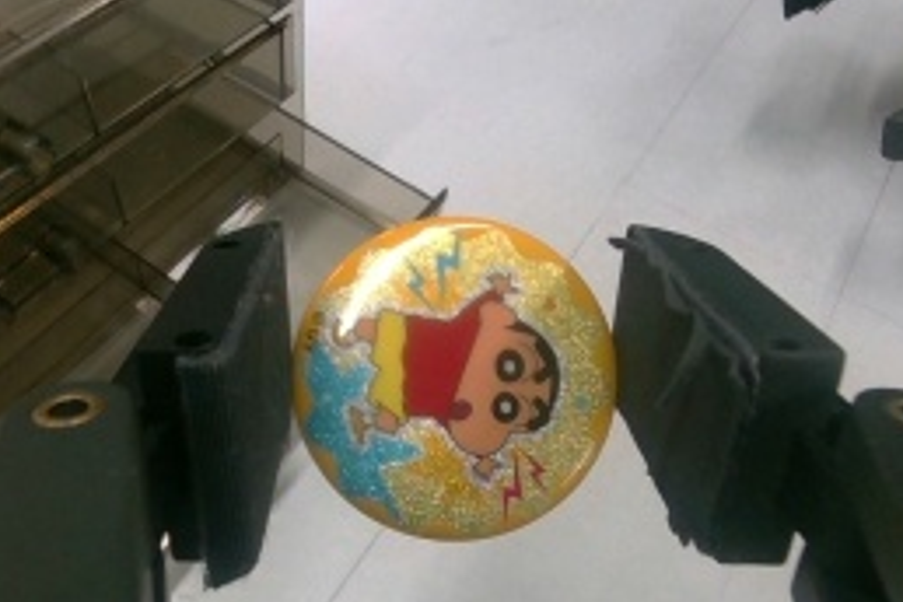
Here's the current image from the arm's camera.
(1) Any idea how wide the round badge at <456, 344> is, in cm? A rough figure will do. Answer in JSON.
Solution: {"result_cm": 4}
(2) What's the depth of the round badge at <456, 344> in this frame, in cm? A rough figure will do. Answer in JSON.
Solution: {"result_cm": 9}
